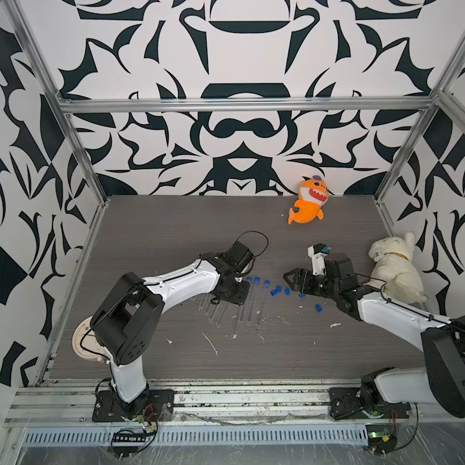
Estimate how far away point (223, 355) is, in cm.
83.2
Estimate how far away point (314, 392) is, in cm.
78.0
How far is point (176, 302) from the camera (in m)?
0.555
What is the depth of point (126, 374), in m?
0.559
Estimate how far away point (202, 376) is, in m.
0.802
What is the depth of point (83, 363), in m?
0.817
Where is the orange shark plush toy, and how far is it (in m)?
(313, 193), 1.142 m
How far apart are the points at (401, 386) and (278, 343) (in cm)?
34.5
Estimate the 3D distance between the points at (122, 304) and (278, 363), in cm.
49.9
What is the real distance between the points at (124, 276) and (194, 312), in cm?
45.6
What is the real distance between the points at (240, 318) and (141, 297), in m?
0.452
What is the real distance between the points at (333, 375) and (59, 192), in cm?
102.9
